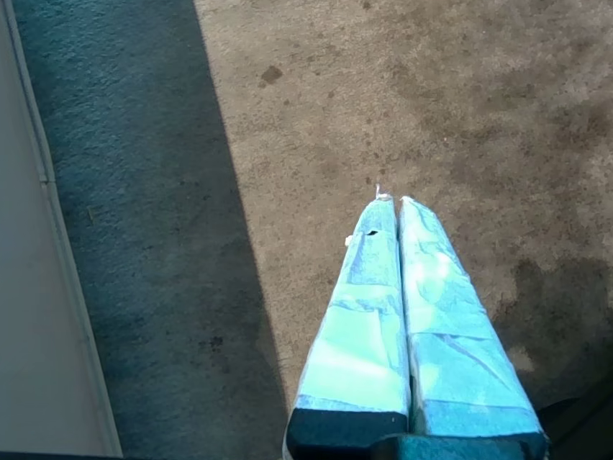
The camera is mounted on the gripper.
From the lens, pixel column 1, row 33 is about 16.4 inches away.
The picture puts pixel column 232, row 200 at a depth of 22.6 inches.
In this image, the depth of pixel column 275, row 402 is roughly 22.5 inches.
